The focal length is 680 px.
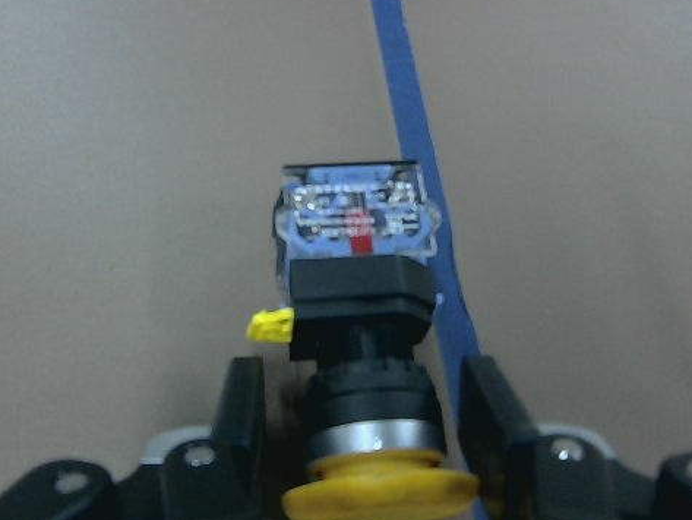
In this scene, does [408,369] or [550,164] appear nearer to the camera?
[408,369]

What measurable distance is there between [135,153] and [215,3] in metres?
0.064

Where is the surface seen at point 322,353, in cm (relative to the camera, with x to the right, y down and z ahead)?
(-0.5, 2.0, 14.5)

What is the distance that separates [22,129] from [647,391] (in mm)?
183

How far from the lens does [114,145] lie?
19.1cm

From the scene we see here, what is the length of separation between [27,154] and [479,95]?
0.137 m

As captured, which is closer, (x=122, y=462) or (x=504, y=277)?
(x=122, y=462)

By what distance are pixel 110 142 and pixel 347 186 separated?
3.12 inches

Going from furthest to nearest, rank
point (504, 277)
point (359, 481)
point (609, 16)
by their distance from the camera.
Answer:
point (609, 16) → point (504, 277) → point (359, 481)

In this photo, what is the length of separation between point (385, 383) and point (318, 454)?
0.061 feet

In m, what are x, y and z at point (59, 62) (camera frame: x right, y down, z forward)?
(-0.088, -0.061, 0.202)

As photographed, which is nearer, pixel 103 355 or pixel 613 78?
pixel 103 355

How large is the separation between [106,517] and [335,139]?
0.129 metres

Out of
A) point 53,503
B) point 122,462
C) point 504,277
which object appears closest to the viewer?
point 53,503

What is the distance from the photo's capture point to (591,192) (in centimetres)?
20.2

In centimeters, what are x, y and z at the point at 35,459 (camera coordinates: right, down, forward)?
(-7.0, 4.5, 15.1)

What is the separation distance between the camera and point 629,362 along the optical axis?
7.04 inches

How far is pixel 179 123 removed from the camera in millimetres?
197

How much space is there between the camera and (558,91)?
0.718 feet

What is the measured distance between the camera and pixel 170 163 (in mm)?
190

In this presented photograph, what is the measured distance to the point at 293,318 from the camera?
0.136 metres

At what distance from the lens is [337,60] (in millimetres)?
215

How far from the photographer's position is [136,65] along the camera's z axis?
20.5 centimetres
